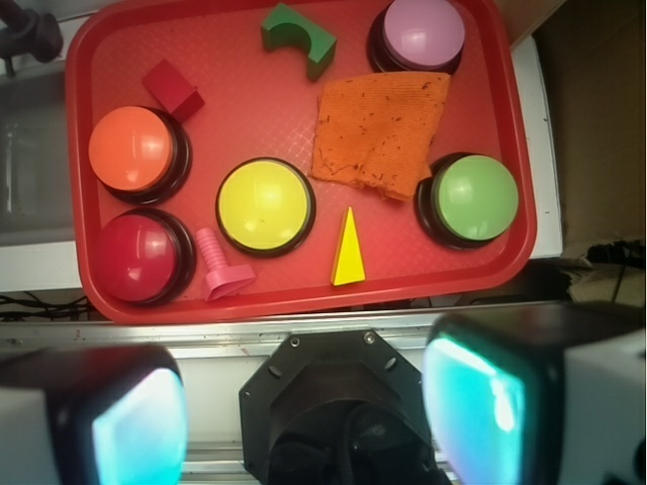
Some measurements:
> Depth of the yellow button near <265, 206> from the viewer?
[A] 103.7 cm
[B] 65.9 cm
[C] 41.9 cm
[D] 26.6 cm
[D]
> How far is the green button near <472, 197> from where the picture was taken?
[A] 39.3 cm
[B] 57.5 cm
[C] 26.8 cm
[C]
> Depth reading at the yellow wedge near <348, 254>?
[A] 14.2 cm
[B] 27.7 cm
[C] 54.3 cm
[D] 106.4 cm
[B]
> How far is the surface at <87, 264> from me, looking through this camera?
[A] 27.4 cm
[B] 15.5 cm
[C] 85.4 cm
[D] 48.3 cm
[A]
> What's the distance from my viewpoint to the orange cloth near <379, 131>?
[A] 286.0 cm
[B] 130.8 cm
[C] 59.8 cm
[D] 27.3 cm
[D]
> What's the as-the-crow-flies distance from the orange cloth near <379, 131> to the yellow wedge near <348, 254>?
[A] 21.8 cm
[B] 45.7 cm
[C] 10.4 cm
[C]
